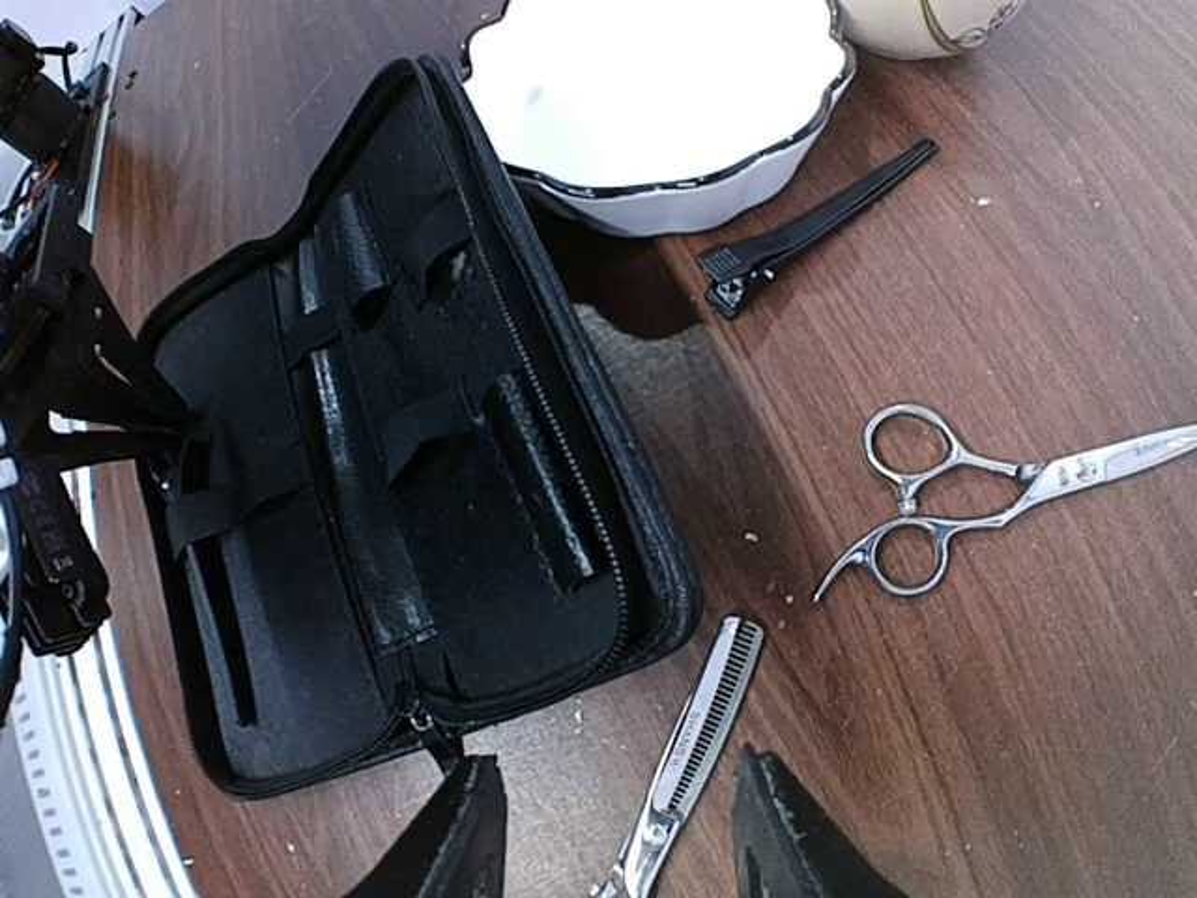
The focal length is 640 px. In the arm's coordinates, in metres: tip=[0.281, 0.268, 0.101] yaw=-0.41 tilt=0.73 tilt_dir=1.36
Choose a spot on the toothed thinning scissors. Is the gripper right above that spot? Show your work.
Toothed thinning scissors: pixel (702, 738)
Going straight down, the gripper lands at: (671, 716)
Gap right in the picture ≈ 0.009 m
Gap up in the picture ≈ -0.007 m
Picture right, in the arm's axes = (cos(yaw), sin(yaw)) = (cos(-0.41), sin(-0.41)) = (0.917, -0.399)
Picture up, in the arm's axes = (-sin(yaw), cos(yaw)) = (0.399, 0.917)
Move = gap right × picture right + gap up × picture up = 0.009 × (0.917, -0.399) + (-0.007) × (0.399, 0.917) = (0.005, -0.010) m
New position = tip + move = (0.281, 0.268) + (0.005, -0.010) = (0.286, 0.258) m
Distance to move = √(0.005² + (-0.010)²) = 0.011 m
Lined up (within 0.02 m)? 0.011 < 0.02, so yes
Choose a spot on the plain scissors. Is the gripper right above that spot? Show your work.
Plain scissors: pixel (1093, 466)
Going straight down, the gripper lands at: (671, 716)
Gap right in the picture ≈ 0.141 m
Gap up in the picture ≈ 0.064 m
Picture right, in the arm's axes = (cos(yaw), sin(yaw)) = (cos(-0.41), sin(-0.41)) = (0.917, -0.399)
Picture up, in the arm's axes = (-sin(yaw), cos(yaw)) = (0.399, 0.917)
Move = gap right × picture right + gap up × picture up = 0.141 × (0.917, -0.399) + 0.064 × (0.399, 0.917) = (0.155, 0.002) m
New position = tip + move = (0.281, 0.268) + (0.155, 0.002) = (0.436, 0.270) m
Distance to move = √(0.155² + 0.002²) = 0.155 m
Lined up (within 0.02 m)? 0.155 ≥ 0.02, so no
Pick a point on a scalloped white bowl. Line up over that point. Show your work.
Scalloped white bowl: pixel (655, 115)
Going straight down, the gripper lands at: (671, 716)
Gap right in the picture ≈ 0.006 m (measured parallel to the ground, though from here the point appears left of the landing spot)
Gap up in the picture ≈ 0.207 m
Picture right, in the arm's axes = (cos(yaw), sin(yaw)) = (cos(-0.41), sin(-0.41)) = (0.917, -0.399)
Picture up, in the arm's axes = (-sin(yaw), cos(yaw)) = (0.399, 0.917)
Move = gap right × picture right + gap up × picture up = 0.006 × (0.917, -0.399) + 0.207 × (0.399, 0.917) = (0.088, 0.187) m
New position = tip + move = (0.281, 0.268) + (0.088, 0.187) = (0.369, 0.455) m
Distance to move = √(0.088² + 0.187²) = 0.207 m
Lined up before moving (within 0.02 m)? 0.207 ≥ 0.02, so no
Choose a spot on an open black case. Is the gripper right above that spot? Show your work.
Open black case: pixel (374, 468)
Going straight down, the gripper lands at: (671, 716)
Gap right in the picture ≈ -0.094 m
Gap up in the picture ≈ 0.078 m
Picture right, in the arm's axes = (cos(yaw), sin(yaw)) = (cos(-0.41), sin(-0.41)) = (0.917, -0.399)
Picture up, in the arm's axes = (-sin(yaw), cos(yaw)) = (0.399, 0.917)
Move = gap right × picture right + gap up × picture up = -0.094 × (0.917, -0.399) + 0.078 × (0.399, 0.917) = (-0.055, 0.109) m
New position = tip + move = (0.281, 0.268) + (-0.055, 0.109) = (0.226, 0.377) m
Distance to move = √((-0.055)² + 0.109²) = 0.122 m
Lined up (within 0.02 m)? 0.122 ≥ 0.02, so no
